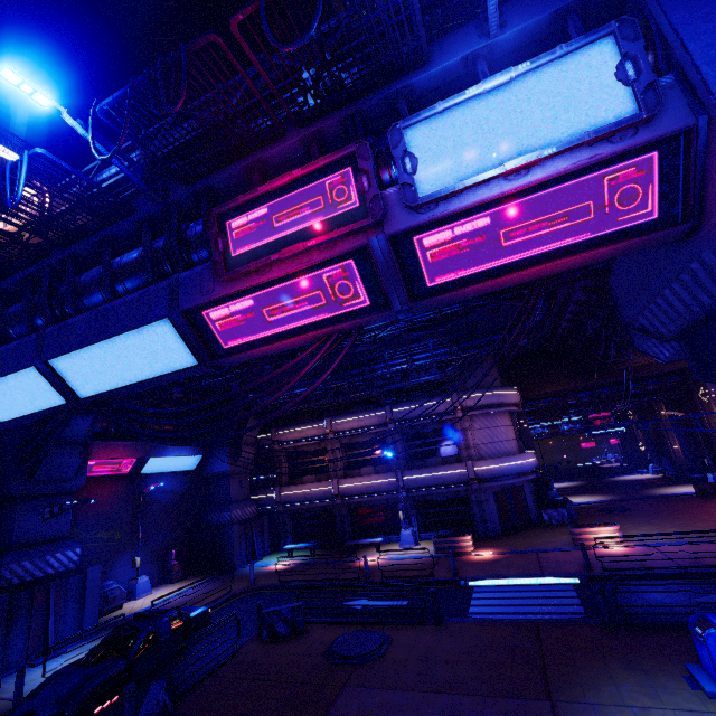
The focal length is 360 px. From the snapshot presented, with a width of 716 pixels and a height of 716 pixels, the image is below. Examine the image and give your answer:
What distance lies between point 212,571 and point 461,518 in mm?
17133

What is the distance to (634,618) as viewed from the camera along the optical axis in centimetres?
1105

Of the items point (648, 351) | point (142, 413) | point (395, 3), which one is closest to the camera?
point (648, 351)

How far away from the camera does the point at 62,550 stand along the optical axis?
15812 millimetres

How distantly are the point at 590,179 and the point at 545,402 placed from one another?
32.2m

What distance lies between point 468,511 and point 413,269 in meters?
21.8

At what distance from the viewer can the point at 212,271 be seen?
317 inches

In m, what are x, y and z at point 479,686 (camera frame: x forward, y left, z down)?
(8.63, -2.93, 7.92)

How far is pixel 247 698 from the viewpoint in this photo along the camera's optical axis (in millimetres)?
9492

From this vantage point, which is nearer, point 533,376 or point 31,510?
point 31,510

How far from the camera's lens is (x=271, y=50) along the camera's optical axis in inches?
2039

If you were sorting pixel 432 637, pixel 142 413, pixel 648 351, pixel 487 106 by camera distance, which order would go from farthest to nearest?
pixel 142 413, pixel 648 351, pixel 432 637, pixel 487 106

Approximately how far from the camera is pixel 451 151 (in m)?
6.01

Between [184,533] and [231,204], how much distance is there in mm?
25511

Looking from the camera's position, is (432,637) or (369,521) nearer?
(432,637)

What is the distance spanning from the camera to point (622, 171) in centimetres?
555

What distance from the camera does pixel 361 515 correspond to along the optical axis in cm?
2655

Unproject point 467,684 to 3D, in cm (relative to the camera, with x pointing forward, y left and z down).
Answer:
(878, -268, 800)

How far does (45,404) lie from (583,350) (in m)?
32.0

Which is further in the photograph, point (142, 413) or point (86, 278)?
point (142, 413)

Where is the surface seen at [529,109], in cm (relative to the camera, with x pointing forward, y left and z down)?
(562, -270, -391)

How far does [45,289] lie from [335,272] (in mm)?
9164

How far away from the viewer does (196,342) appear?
8586mm
